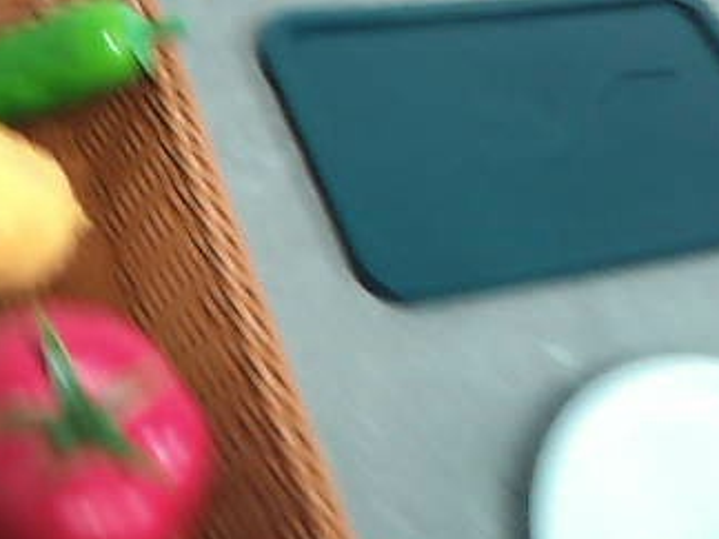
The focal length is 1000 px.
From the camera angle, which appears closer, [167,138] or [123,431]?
[123,431]

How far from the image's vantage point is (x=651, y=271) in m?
0.473

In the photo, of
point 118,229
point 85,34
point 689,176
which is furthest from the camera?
point 689,176

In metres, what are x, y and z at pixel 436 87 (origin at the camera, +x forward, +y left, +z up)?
(0.499, -0.036, 0.087)

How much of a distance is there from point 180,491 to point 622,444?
203 millimetres

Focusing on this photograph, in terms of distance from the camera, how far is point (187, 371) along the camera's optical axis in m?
0.337

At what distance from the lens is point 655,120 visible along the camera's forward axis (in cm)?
53.0

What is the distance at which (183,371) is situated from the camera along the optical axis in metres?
0.338

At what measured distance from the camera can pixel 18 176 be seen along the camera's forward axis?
0.320 m

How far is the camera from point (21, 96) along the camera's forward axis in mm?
358

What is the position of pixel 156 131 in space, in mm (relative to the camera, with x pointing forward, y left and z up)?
(366, 74, 50)

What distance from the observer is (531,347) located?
428 mm

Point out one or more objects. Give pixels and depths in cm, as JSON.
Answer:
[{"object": "basket", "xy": [271, 486], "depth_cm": 29.8}]

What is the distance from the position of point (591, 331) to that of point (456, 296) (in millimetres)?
62

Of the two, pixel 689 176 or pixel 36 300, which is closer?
pixel 36 300

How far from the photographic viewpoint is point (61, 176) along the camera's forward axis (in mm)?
337

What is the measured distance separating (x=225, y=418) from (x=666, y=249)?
0.810ft

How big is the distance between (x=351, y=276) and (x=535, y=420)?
94 mm
